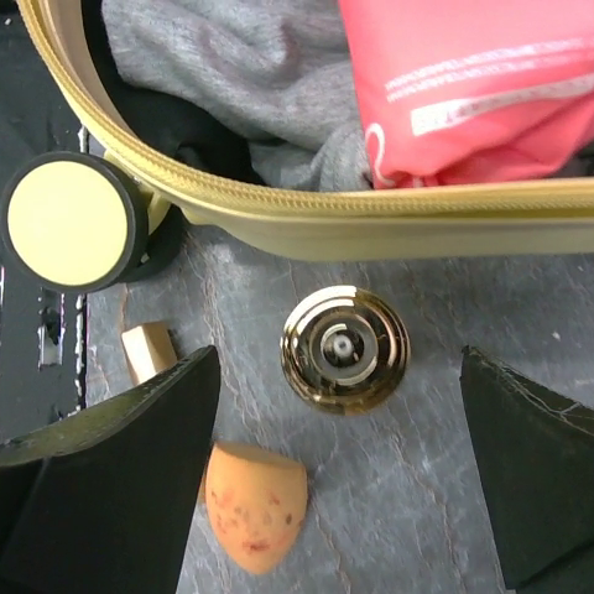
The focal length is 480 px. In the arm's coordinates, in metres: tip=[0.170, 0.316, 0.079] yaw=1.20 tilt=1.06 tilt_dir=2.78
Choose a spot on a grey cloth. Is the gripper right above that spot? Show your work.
Grey cloth: pixel (264, 64)
Where the gripper would land: (339, 353)
Error right in the image ≈ -0.023 m
Error up in the image ≈ 0.088 m
Image right, in the arm's axes = (cos(yaw), sin(yaw)) = (cos(1.20), sin(1.20)) = (0.362, 0.932)
Image up, in the arm's axes = (-sin(yaw), cos(yaw)) = (-0.932, 0.362)
Move = error right * image right + error up * image up = -0.023 * (0.362, 0.932) + 0.088 * (-0.932, 0.362) = (-0.090, 0.010) m
Goal = tip + move = (0.170, 0.316) + (-0.090, 0.010) = (0.080, 0.326) m
Distance to move = sqrt((-0.090)^2 + 0.010^2) = 0.091 m
Lined up (within 0.02 m)? 0.091 >= 0.02, so no
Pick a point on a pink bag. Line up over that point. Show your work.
Pink bag: pixel (478, 92)
Where the gripper would land: (339, 353)
Error right in the image ≈ 0.031 m
Error up in the image ≈ 0.053 m
Image right, in the arm's axes = (cos(yaw), sin(yaw)) = (cos(1.20), sin(1.20)) = (0.362, 0.932)
Image up, in the arm's axes = (-sin(yaw), cos(yaw)) = (-0.932, 0.362)
Move = error right * image right + error up * image up = 0.031 * (0.362, 0.932) + 0.053 * (-0.932, 0.362) = (-0.038, 0.048) m
Goal = tip + move = (0.170, 0.316) + (-0.038, 0.048) = (0.132, 0.364) m
Distance to move = sqrt((-0.038)^2 + 0.048^2) = 0.061 m
Lined up to begin with (within 0.02 m)? 0.061 >= 0.02, so no
